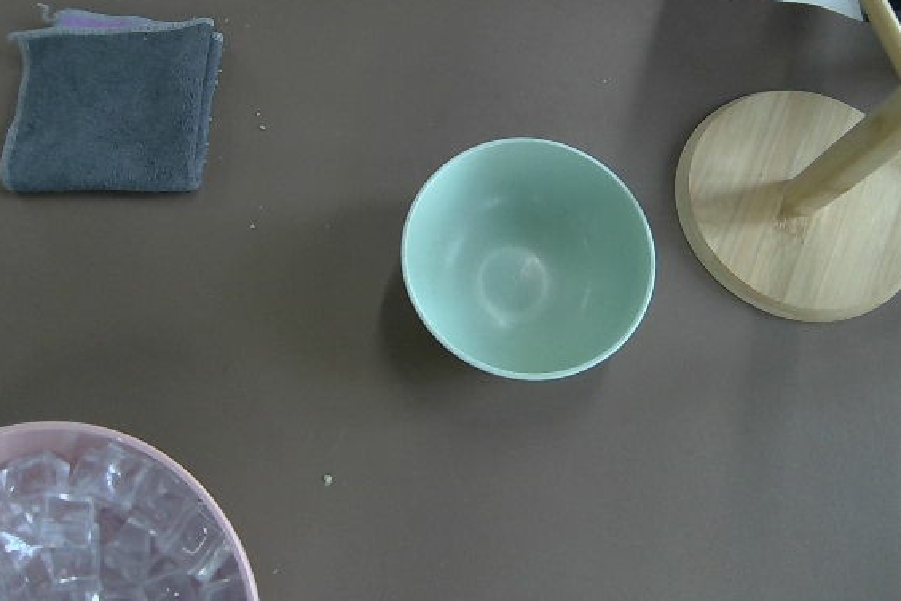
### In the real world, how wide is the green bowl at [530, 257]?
About 5.2 inches.

